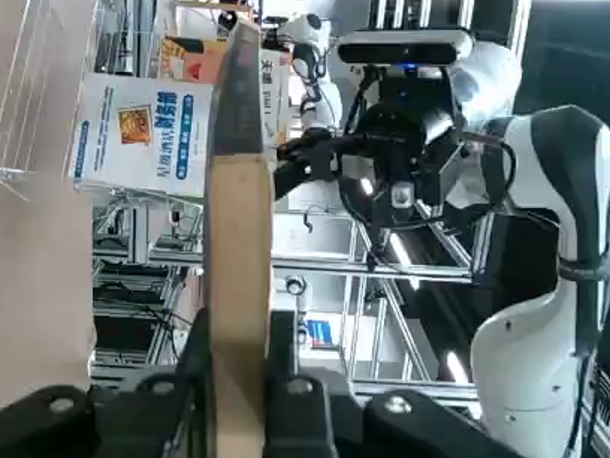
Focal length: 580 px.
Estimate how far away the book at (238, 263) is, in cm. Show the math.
True size ≈ 1.3 cm
Edges: (205, 263), (269, 263)
Size in the image = 269 − 205 = 64 px
Depth = focal length × true size ÷ size in the image = 580 × 1.3 ÷ 64 = 11.8 cm
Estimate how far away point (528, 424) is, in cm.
55.5
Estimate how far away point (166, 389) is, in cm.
10.9
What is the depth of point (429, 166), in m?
0.460
